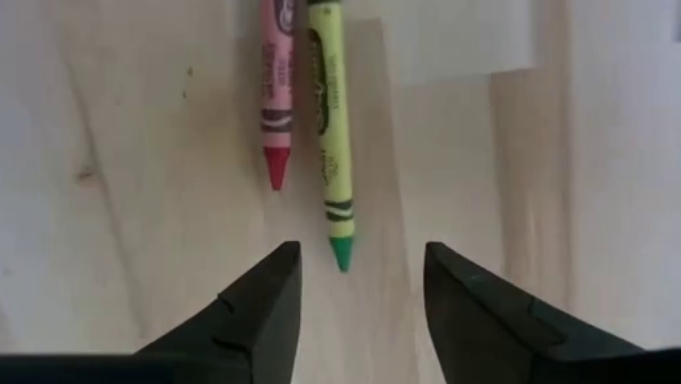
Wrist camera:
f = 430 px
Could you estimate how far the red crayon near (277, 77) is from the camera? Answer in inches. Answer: 4.6 inches
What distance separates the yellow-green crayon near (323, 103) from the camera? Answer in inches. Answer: 4.8 inches
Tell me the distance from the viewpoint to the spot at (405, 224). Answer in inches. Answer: 5.5 inches
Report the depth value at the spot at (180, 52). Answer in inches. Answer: 4.7 inches
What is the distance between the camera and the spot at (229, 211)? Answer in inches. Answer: 5.2 inches
